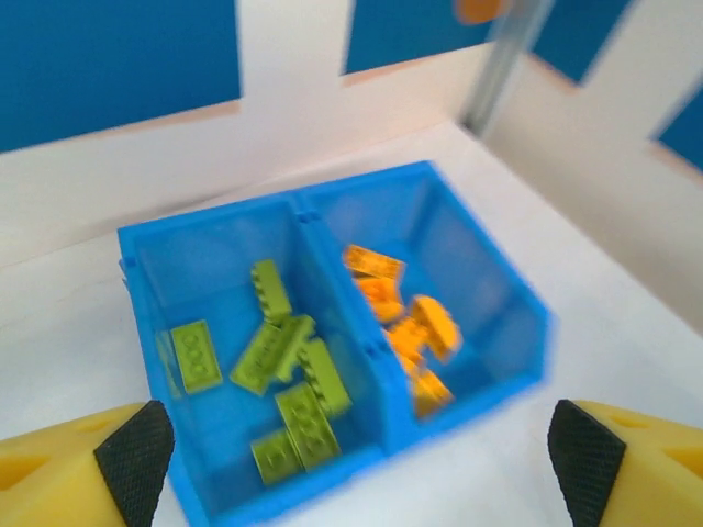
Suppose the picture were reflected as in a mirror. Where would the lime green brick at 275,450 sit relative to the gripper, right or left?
right
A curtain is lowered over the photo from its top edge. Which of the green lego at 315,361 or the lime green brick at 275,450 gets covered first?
the green lego
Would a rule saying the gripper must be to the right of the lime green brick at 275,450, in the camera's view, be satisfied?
yes
